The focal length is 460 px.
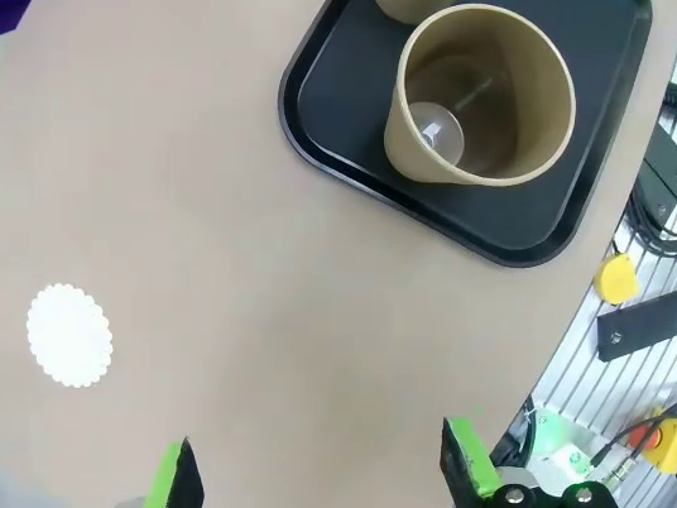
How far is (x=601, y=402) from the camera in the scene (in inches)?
20.74

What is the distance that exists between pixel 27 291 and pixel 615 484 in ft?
2.329

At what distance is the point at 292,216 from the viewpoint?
0.348 meters

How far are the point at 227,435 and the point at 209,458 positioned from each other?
0.031 metres

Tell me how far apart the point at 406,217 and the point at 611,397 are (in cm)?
42.8

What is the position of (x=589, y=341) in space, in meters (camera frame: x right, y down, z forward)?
(0.320, 0.107, 0.516)

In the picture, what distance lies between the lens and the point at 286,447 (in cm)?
36.7

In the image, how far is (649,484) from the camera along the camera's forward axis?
0.545m

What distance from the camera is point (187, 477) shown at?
111 mm

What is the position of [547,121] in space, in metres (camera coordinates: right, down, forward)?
(0.114, -0.073, 0.225)

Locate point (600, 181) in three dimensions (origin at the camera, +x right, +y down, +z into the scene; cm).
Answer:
(22.7, -6.6, 35.0)

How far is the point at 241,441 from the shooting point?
364 mm

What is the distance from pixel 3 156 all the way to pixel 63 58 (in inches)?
4.08

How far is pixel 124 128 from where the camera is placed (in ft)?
1.098

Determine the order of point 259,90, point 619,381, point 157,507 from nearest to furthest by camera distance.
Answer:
point 157,507 < point 259,90 < point 619,381

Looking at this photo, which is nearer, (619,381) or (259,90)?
(259,90)

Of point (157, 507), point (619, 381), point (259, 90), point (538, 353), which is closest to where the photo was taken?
point (157, 507)

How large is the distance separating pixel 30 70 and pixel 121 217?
0.173 metres

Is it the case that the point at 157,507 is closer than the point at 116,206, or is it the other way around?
the point at 157,507

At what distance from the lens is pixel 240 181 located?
1.126 ft

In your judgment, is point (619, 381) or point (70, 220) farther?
point (619, 381)

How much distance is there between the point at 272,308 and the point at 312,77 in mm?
182

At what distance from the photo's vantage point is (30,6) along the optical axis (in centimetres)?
31.7
